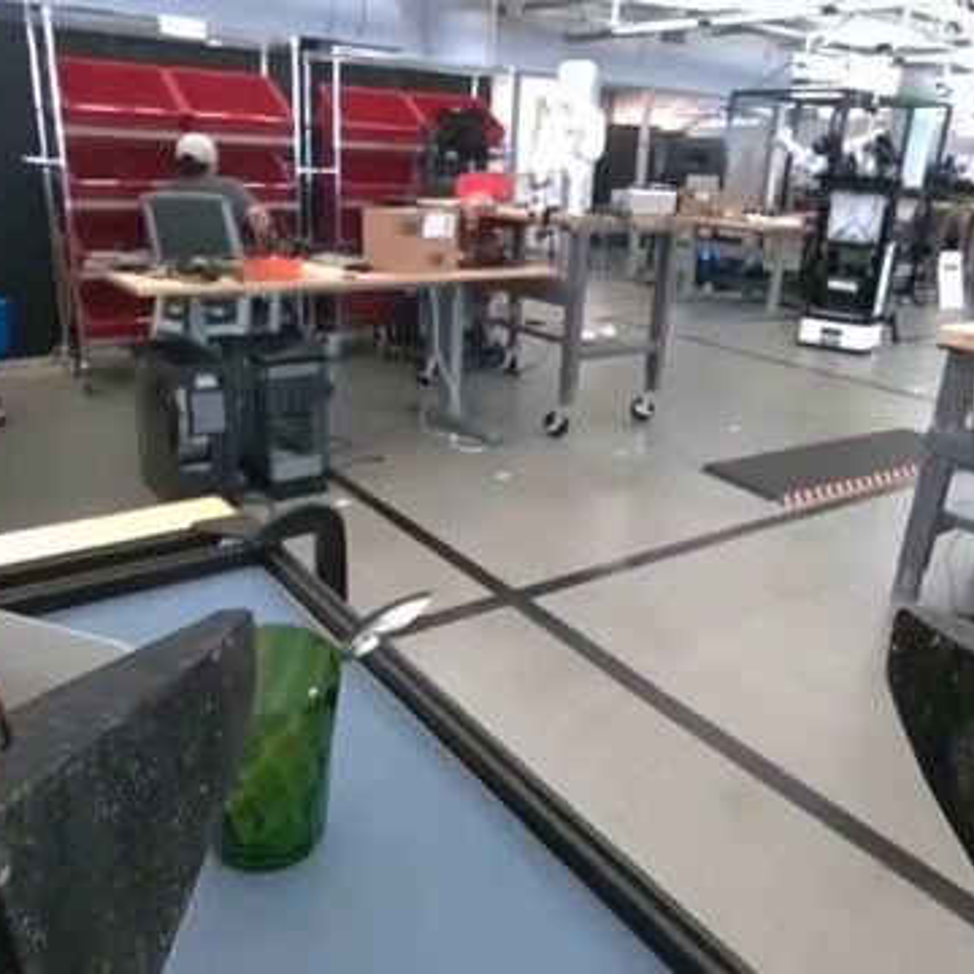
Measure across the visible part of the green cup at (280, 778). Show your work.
Real span ~ 12.7 cm
Opposite edges: (264, 868), (309, 631)
Span in the image = sqrt((309 - 264)**2 + (868 - 631)**2) = 241 px
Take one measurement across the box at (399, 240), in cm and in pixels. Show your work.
Real span ~ 36.7 cm
Opposite edges: (363, 240), (458, 240)
Span in the image = 458 - 363 = 95 px
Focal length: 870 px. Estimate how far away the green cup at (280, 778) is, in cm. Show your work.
Distance from the camera = focal length * real span / span in the image = 870 * 12.7 / 241 = 45.8 cm
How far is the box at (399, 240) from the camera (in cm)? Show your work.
Distance from the camera = focal length * real span / span in the image = 870 * 36.7 / 95 = 336.1 cm
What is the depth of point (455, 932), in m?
0.435
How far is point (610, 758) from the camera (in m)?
1.804
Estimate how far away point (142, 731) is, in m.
0.078
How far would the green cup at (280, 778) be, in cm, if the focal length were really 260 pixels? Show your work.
Distance from the camera = focal length * real span / span in the image = 260 * 12.7 / 241 = 13.7 cm
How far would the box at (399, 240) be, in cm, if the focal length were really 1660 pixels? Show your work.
Distance from the camera = focal length * real span / span in the image = 1660 * 36.7 / 95 = 641.3 cm
